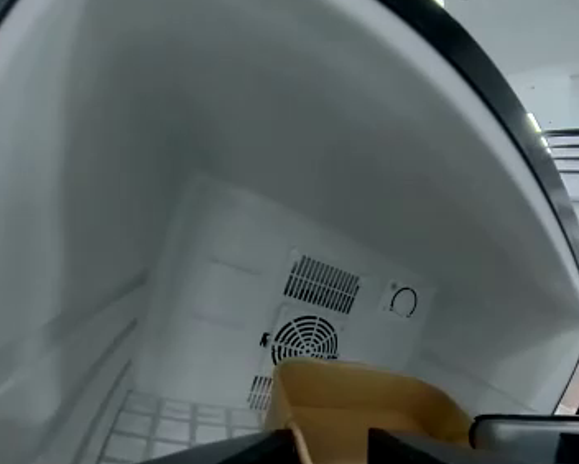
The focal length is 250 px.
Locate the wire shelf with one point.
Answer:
(152, 426)

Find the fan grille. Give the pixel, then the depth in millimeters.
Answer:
[303, 343], 251 millimeters

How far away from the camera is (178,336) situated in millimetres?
229

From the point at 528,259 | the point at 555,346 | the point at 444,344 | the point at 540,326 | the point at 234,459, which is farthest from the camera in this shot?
the point at 444,344

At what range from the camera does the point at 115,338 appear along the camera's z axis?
145mm

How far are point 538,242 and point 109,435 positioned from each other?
310mm

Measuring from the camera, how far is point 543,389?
0.130 metres

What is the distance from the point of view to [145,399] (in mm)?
198

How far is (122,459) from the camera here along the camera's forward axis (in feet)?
0.380

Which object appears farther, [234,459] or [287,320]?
[287,320]

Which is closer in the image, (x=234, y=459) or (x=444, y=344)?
(x=234, y=459)

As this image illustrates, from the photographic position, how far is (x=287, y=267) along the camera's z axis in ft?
0.855

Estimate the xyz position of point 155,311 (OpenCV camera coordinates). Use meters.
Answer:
(-0.132, 0.070, 0.222)

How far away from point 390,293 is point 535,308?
171mm

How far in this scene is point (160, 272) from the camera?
224mm

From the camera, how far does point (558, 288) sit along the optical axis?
0.369 feet

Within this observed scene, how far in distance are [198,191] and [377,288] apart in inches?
8.92

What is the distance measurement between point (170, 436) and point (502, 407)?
33.2cm

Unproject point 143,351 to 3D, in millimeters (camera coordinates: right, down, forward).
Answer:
(-149, 108, 214)
